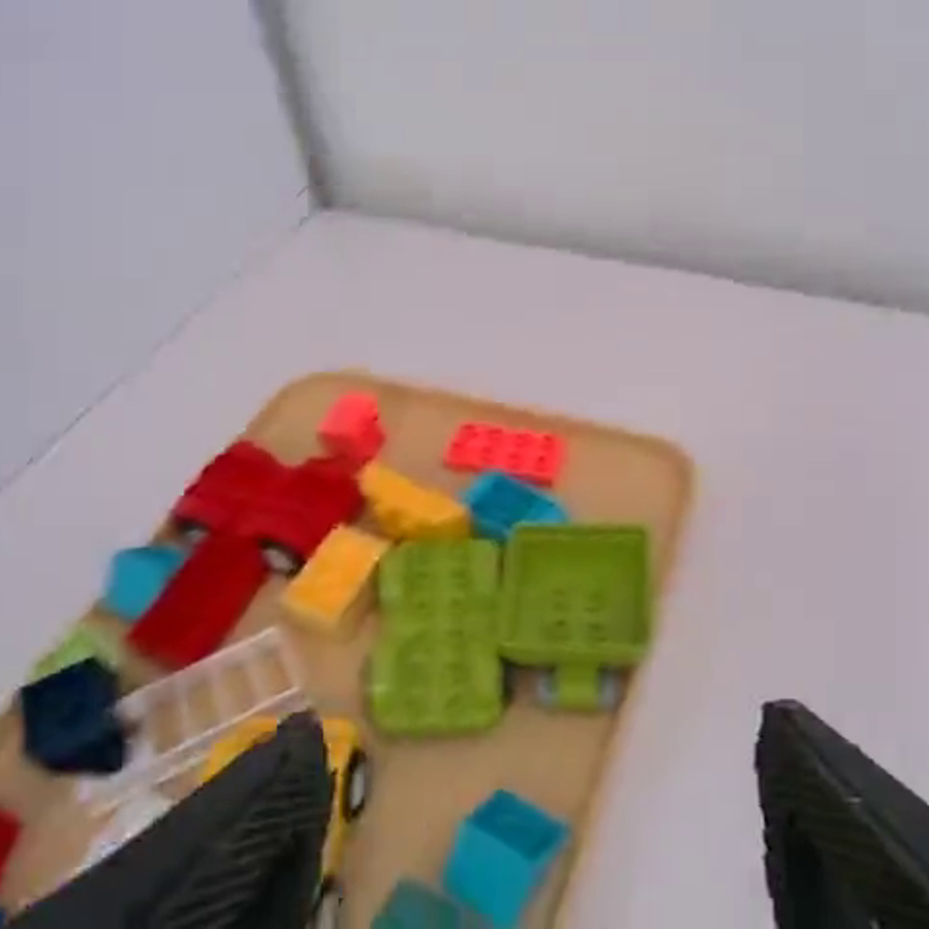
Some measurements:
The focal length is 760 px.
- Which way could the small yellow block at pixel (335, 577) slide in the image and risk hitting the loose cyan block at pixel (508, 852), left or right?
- right
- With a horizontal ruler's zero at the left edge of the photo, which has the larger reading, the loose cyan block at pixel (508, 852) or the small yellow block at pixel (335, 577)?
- the loose cyan block
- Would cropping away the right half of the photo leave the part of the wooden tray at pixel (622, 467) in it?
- no
